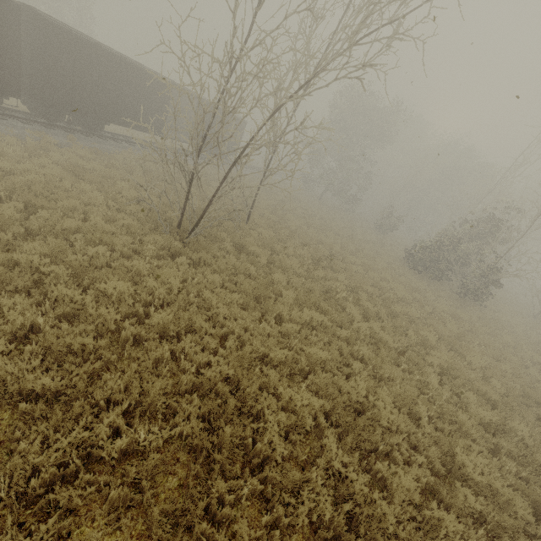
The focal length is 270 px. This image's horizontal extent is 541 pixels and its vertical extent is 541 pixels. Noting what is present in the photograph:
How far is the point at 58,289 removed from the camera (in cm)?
526

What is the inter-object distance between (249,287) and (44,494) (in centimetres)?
590

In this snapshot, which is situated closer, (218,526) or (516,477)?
(218,526)

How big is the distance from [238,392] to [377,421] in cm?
334

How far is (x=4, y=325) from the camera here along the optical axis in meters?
4.49

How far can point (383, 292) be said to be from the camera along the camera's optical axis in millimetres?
13711

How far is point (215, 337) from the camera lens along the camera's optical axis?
20.4 ft

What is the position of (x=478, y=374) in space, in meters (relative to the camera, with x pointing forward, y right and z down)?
(9.45, 7.25, 3.65)

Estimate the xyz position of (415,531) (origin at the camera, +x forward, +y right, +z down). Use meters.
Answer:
(4.50, 2.41, 4.33)

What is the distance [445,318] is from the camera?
13.0m

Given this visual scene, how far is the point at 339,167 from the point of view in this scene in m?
32.9

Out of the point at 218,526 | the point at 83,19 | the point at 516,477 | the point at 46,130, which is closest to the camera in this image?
the point at 218,526

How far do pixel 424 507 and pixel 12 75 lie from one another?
2079 centimetres

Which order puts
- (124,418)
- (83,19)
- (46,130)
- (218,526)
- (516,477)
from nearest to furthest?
(218,526), (124,418), (516,477), (46,130), (83,19)

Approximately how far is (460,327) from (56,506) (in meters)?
15.2

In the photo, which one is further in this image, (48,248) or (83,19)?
(83,19)

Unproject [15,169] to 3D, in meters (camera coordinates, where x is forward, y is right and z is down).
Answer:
(9.51, -8.96, -3.55)

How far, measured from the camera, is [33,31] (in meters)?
12.8

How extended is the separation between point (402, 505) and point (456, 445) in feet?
7.67

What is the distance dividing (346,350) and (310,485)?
3.84 m

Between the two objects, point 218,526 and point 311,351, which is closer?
point 218,526

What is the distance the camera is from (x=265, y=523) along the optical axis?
12.3 feet

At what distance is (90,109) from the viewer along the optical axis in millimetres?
15602
